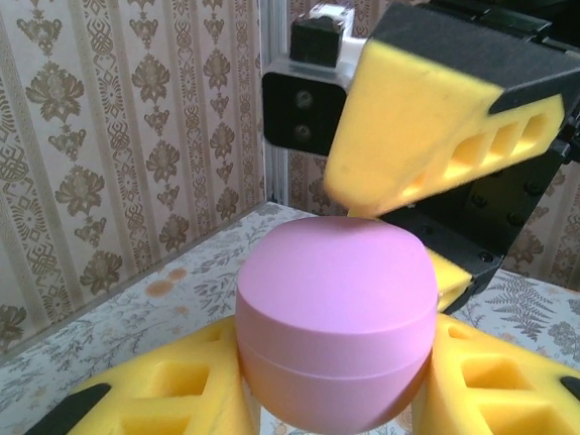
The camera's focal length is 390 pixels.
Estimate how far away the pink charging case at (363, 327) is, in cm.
6.9
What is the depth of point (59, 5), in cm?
47.0
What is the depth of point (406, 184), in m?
0.085
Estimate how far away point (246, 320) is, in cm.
6.7
